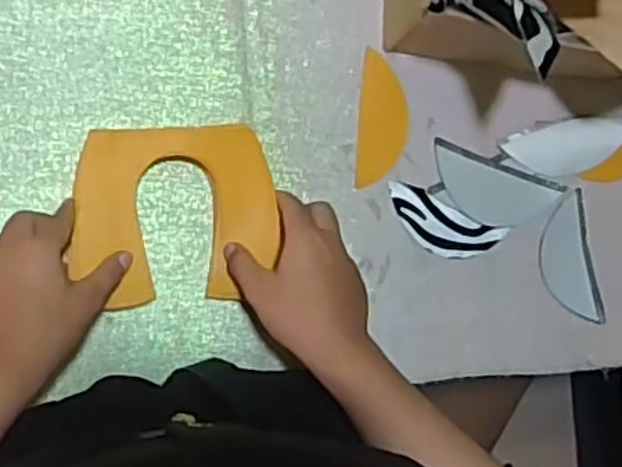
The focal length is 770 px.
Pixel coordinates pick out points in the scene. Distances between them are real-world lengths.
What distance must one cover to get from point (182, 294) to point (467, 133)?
0.258 meters

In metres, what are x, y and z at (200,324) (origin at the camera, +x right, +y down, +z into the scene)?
(-0.083, 0.069, 0.566)

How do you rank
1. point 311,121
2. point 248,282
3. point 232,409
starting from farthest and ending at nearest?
point 311,121
point 248,282
point 232,409

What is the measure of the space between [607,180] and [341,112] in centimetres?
22.5

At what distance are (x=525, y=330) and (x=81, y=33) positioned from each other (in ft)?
1.352

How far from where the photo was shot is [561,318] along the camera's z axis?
64.1cm

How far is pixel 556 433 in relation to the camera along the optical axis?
1436 millimetres

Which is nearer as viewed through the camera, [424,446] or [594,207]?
[424,446]

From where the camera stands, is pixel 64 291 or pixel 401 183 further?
pixel 401 183

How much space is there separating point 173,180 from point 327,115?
0.129 metres

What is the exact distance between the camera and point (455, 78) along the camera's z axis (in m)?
0.622

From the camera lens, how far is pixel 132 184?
54.0 centimetres

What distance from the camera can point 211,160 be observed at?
553 millimetres

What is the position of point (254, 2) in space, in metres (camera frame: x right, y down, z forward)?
(-0.044, -0.173, 0.588)

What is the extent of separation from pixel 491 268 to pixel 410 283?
0.224 ft

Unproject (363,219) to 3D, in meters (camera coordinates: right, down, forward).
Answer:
(0.039, -0.010, 0.601)

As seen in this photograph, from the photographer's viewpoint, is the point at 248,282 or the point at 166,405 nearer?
the point at 166,405

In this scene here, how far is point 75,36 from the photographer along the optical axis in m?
0.551

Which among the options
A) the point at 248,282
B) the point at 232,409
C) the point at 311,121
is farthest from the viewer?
the point at 311,121

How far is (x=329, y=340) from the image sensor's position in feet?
1.588

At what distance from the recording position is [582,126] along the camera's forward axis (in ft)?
2.105

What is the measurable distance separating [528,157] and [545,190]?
0.030m

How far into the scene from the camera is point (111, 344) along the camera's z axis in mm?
544
